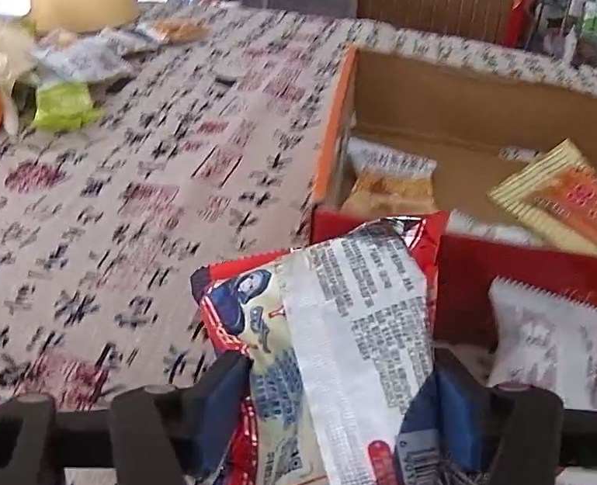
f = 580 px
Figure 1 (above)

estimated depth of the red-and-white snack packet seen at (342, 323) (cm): 13.6
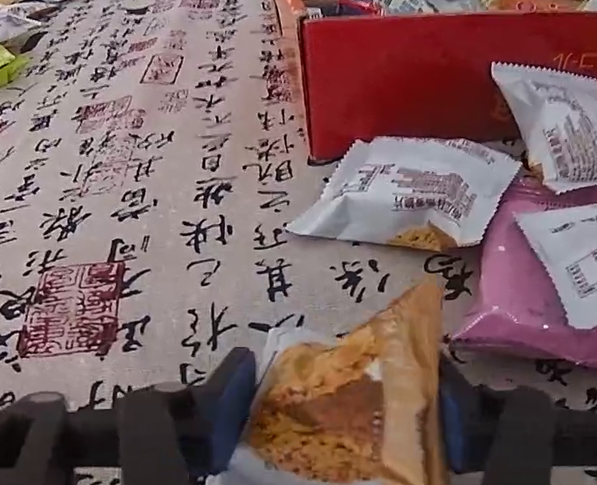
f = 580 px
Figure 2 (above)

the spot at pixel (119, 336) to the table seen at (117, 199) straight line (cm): 8.3
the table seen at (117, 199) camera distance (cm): 25.5
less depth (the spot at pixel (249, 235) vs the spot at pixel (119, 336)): spot at pixel (119, 336)
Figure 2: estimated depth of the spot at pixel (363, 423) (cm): 11.9
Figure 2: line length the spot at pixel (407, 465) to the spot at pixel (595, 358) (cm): 7.7
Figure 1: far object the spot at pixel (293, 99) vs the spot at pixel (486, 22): spot at pixel (486, 22)
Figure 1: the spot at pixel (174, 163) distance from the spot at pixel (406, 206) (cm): 16.2
